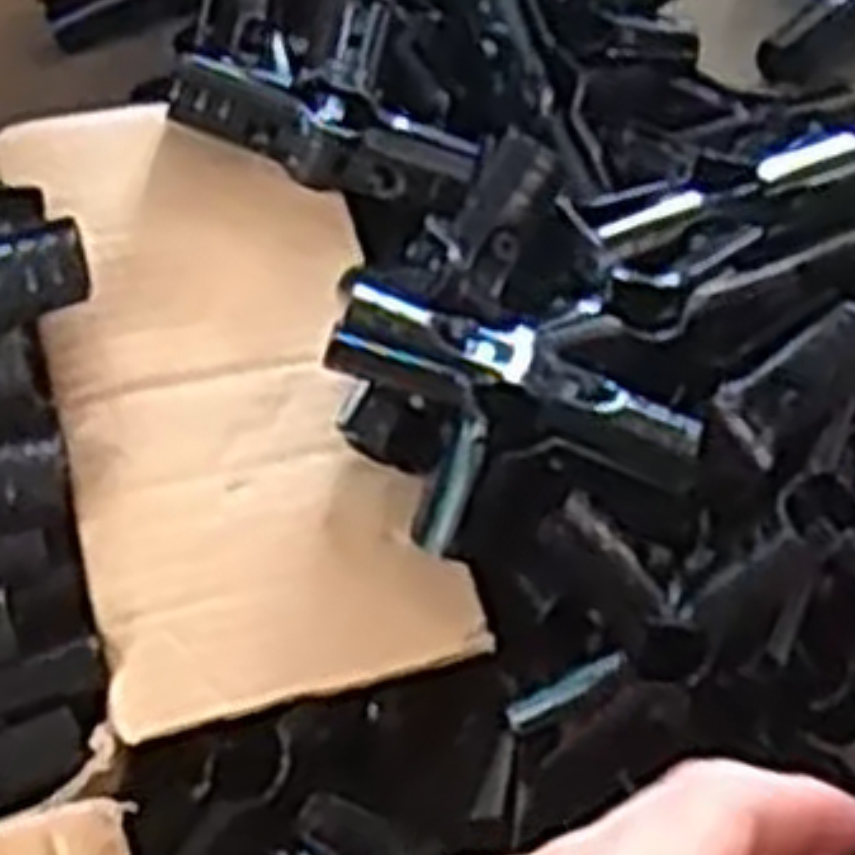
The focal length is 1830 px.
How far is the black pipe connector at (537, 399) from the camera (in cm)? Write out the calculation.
Edge pixels: (325, 357), (698, 475)
Real size ≈ 13.9 cm
Size in the image = √((698 − 325)² + (475 − 357)²) = 391 px
Depth = focal length × real size ÷ size in the image = 1830 × 13.9 ÷ 391 = 65.1 cm
